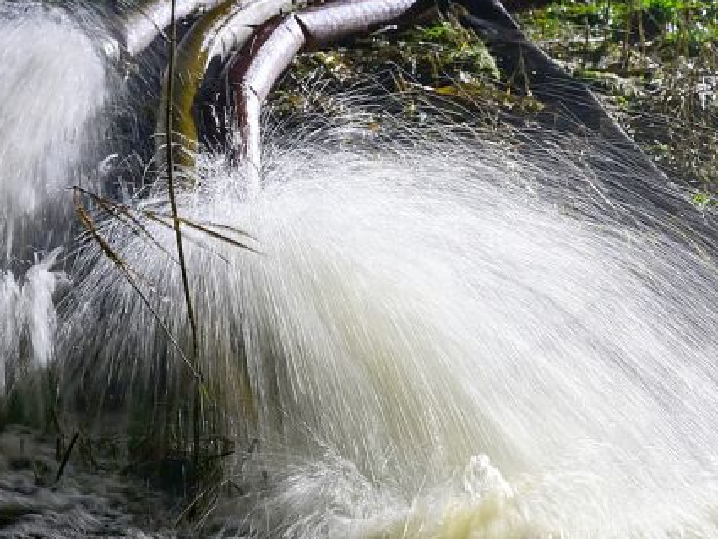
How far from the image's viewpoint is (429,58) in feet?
21.8

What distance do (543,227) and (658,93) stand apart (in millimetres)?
2280

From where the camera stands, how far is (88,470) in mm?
4053

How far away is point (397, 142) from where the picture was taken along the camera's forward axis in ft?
18.6

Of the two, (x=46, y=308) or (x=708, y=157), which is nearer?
(x=46, y=308)

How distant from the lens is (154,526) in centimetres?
371

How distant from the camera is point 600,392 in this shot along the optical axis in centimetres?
407

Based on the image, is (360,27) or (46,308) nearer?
(46,308)

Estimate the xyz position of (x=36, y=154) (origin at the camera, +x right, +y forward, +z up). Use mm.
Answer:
(-1218, 5028, 434)

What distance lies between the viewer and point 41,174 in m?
4.96

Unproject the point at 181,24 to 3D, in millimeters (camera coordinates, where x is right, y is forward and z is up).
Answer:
(-850, 6444, 1177)

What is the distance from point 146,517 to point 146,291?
33.2 inches

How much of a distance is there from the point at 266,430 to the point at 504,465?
27.3 inches

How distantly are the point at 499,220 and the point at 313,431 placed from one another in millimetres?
1302

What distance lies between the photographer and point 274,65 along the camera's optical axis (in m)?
5.98

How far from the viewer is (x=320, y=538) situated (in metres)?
3.49

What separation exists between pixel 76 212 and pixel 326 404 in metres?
1.26

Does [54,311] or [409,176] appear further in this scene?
[409,176]

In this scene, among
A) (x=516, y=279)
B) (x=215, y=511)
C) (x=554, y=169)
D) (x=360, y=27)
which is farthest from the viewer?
(x=360, y=27)

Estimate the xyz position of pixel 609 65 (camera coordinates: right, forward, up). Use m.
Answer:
(1.31, 7.37, 1.08)

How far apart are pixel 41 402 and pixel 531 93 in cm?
291

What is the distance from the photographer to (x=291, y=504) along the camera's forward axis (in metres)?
3.66

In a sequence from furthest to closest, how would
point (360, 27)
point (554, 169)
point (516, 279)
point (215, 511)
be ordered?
1. point (360, 27)
2. point (554, 169)
3. point (516, 279)
4. point (215, 511)
